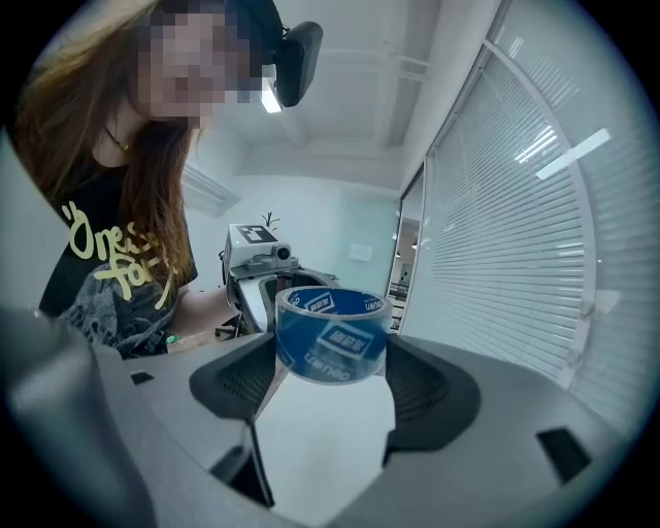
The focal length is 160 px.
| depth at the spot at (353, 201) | 7 ft |
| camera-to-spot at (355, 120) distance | 7 ft |
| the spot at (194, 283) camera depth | 9 ft |
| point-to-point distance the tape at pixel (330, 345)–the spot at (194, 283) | 13 ft |
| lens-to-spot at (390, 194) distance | 7 ft |
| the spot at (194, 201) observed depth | 7 ft |
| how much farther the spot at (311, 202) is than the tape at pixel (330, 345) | 7 ft |
